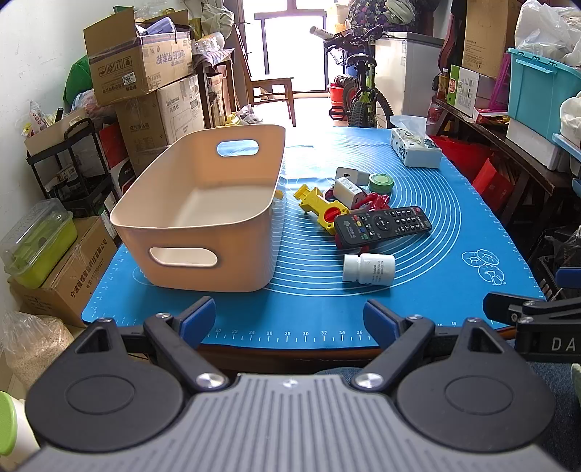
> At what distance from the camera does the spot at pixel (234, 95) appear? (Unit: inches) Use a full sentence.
Looking through the camera, the spot at pixel (234, 95) is about 73.6 in away.
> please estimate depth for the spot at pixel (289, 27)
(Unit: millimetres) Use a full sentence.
In this image, the depth of the spot at pixel (289, 27) is roughly 2448 mm.
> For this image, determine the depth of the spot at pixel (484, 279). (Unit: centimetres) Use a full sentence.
The distance between the lens and the spot at pixel (484, 279) is 30.6 cm.
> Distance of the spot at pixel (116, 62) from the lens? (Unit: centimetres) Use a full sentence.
In this image, the depth of the spot at pixel (116, 62) is roughly 67.6 cm.
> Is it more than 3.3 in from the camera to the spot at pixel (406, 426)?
No
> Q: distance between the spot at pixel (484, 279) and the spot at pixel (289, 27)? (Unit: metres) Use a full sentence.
The distance of the spot at pixel (484, 279) from the spot at pixel (289, 27) is about 3.306 m.
